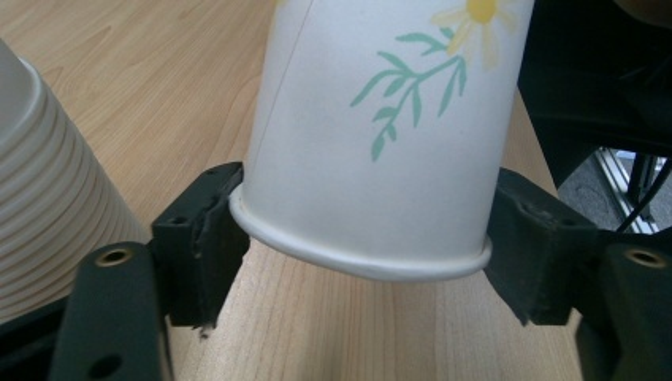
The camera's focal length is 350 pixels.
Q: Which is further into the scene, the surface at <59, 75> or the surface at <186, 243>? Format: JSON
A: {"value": "surface at <59, 75>"}
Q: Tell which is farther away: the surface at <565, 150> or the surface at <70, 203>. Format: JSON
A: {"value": "surface at <565, 150>"}
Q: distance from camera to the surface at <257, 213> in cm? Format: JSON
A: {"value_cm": 7.1}
